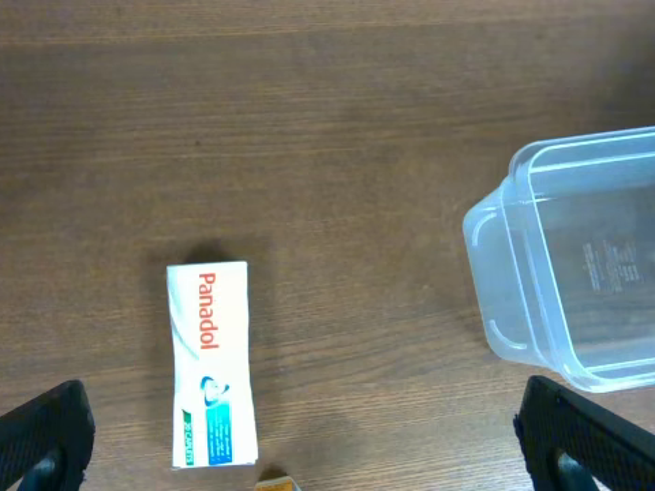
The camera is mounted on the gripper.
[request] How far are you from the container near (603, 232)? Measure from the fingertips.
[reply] The gap is 33.4 cm.
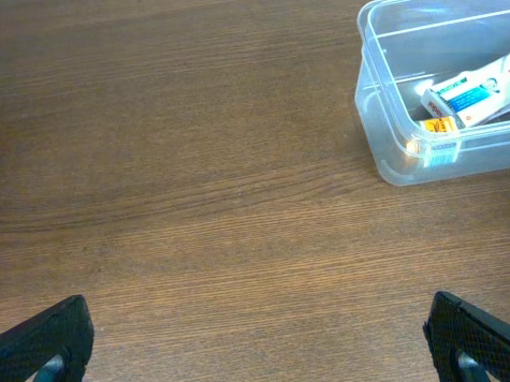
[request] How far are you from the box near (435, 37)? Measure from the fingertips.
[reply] The gap is 31.8 cm.
